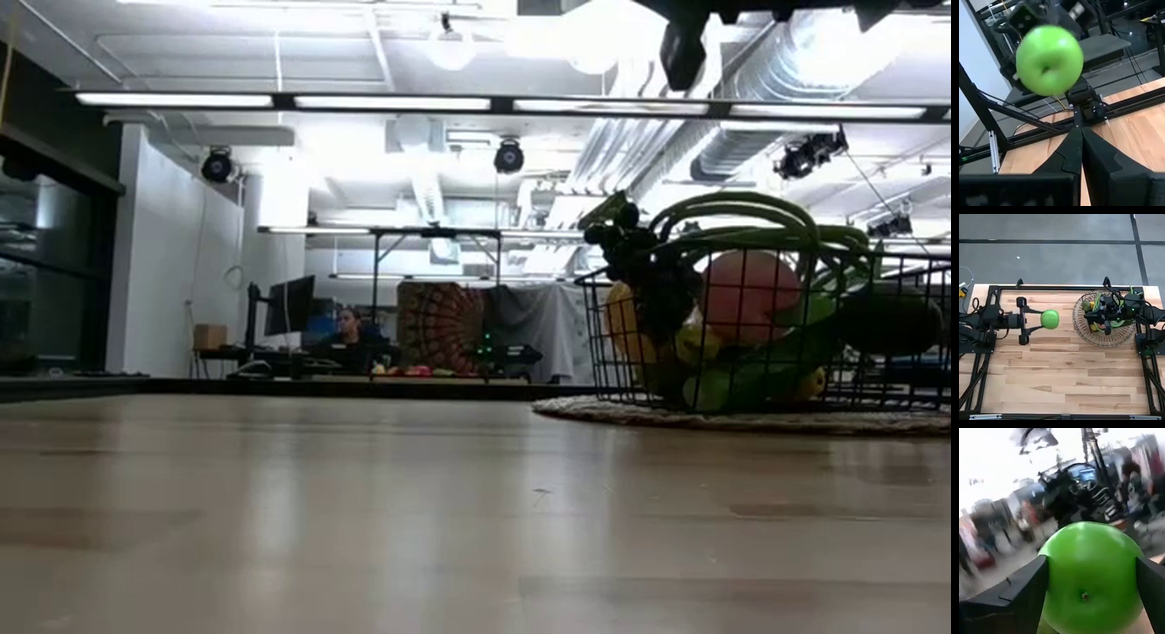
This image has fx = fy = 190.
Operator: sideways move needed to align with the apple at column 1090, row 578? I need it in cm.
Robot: left: 0.4 cm
